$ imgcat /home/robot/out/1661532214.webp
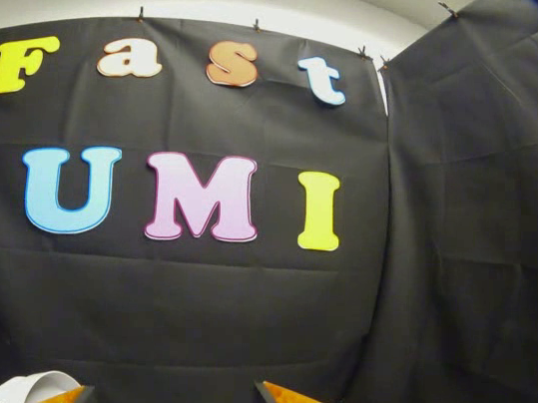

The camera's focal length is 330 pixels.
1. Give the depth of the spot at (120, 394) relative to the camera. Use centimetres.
Maybe 79.1 cm.
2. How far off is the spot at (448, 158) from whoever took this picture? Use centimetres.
Around 111.1 cm.
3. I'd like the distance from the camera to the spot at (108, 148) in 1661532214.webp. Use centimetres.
Looks like 98.5 cm.
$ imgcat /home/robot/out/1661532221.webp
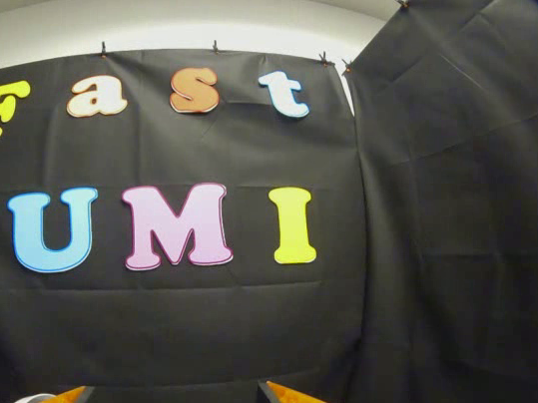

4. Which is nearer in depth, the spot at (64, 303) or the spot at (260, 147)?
The spot at (64, 303) is nearer.
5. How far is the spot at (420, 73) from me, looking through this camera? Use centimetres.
The camera is 110.8 cm from the spot at (420, 73).
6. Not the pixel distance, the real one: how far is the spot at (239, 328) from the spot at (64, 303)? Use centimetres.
Just about 60.3 cm.
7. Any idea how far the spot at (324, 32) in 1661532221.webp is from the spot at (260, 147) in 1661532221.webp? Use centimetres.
It's about 122.4 cm.
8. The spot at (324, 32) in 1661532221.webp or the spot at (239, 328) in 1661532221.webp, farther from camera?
The spot at (324, 32) in 1661532221.webp is farther.
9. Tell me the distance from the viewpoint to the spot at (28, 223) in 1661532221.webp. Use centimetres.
Roughly 89.8 cm.
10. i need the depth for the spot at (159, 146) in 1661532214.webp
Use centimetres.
Maybe 105.8 cm.
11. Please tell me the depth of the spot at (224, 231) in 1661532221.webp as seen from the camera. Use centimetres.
112.8 cm.
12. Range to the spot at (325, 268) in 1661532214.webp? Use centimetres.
Around 115.5 cm.
